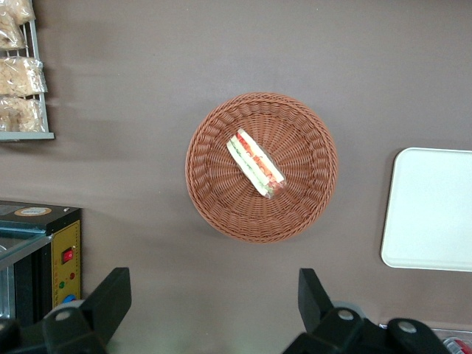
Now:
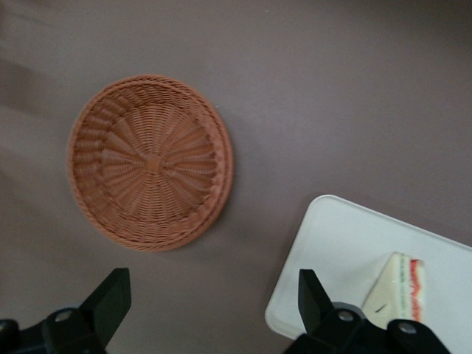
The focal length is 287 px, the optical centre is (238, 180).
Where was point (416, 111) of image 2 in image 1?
[461, 59]
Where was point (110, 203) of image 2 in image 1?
[228, 212]
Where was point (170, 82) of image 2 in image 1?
[264, 96]
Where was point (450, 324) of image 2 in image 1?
out of view
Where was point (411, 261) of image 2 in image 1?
out of view
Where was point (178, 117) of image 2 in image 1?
[268, 123]
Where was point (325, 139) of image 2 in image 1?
[393, 104]
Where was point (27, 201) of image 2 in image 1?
[149, 236]
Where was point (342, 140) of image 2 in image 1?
[407, 101]
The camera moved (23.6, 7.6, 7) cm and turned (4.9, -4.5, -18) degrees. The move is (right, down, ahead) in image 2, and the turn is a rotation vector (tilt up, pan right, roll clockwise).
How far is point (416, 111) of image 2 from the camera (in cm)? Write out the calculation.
In image 1: (461, 59)
Lens distortion: small
Corrected for the turn = (461, 59) rotated by (-4.9, 4.5, 18) degrees = (519, 160)
Disparity in x = 519 - 416 = 103 px
Pixels from centre = 519 - 238 = 281 px
Depth = (focal length * move right - pixels from centre * move ahead) / disparity = (287 * 23.6 - 281 * 7) / 103 = (6773.2 - 1967) / 103 = 4806.2 / 103 = 46.7 cm
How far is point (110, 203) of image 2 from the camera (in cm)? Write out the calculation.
In image 1: (228, 212)
Lens distortion: small
Corrected for the turn = (228, 212) rotated by (-4.9, 4.5, 18) degrees = (237, 236)
Disparity in x = 237 - 110 = 127 px
Pixels from centre = 237 - 238 = -1 px
Depth = (focal length * move right - pixels from centre * move ahead) / disparity = (287 * 23.6 - (-1) * 7) / 127 = (6773.2 - (-7)) / 127 = 6780.2 / 127 = 53.4 cm
